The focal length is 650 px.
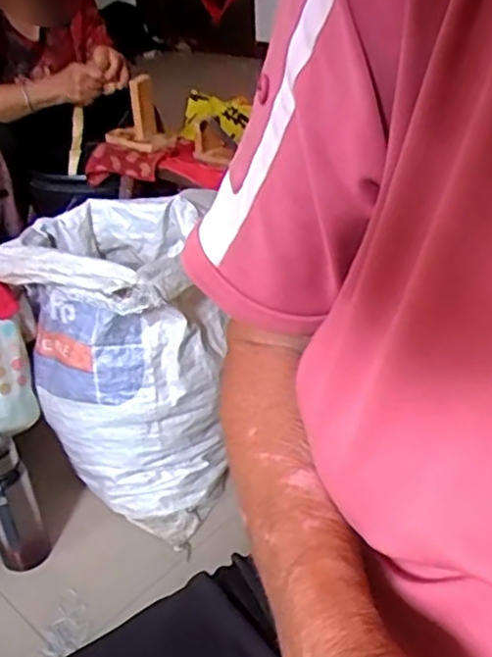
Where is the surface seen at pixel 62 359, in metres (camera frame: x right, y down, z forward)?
(-0.268, 0.045, 0.951)

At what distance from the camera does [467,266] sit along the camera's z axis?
0.721ft

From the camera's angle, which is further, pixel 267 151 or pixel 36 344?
pixel 36 344

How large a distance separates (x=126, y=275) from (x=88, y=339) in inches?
6.29

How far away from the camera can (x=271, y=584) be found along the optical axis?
27.2cm

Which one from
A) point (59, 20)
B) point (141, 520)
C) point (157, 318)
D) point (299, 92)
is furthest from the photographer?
point (59, 20)

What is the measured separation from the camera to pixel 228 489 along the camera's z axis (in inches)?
42.99

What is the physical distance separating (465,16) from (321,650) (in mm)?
224

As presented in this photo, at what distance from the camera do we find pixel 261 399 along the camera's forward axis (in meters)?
0.34

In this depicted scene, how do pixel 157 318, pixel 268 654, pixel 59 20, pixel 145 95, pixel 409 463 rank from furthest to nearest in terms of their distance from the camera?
pixel 59 20, pixel 145 95, pixel 157 318, pixel 268 654, pixel 409 463

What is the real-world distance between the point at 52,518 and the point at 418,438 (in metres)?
0.93

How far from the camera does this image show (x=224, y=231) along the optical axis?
0.32 meters

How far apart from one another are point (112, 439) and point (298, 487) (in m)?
0.73

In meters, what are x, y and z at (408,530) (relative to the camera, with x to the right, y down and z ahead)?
(0.062, 0.077, 0.243)

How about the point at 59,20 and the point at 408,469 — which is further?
the point at 59,20

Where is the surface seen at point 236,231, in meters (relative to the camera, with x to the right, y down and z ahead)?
(-0.004, -0.047, 0.318)

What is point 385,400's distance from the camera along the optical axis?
0.821 ft

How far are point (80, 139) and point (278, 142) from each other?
4.156 feet

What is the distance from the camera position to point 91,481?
1061 mm

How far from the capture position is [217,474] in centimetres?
107.3

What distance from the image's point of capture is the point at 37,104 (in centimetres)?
141.9

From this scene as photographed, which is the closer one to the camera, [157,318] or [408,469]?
[408,469]

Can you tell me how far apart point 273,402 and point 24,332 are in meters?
0.71
